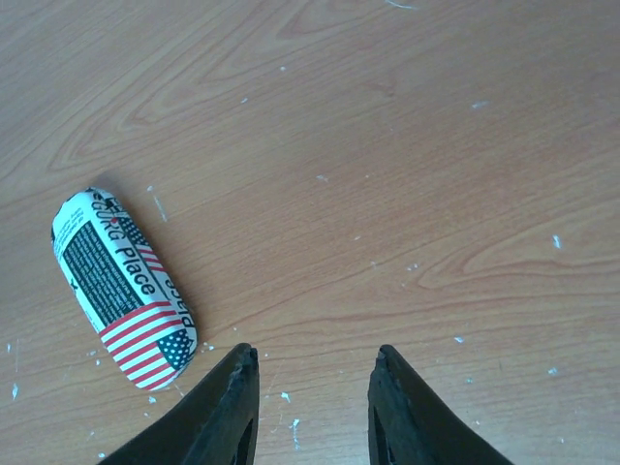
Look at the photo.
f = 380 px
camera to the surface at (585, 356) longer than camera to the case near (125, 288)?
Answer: nope
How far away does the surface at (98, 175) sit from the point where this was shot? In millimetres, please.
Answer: Close to 318 mm.
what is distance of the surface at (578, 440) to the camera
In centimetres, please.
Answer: The depth is 19.4 cm.
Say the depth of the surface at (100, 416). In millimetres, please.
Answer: About 298 mm.
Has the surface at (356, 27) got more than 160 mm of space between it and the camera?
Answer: yep
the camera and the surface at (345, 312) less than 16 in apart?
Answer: yep
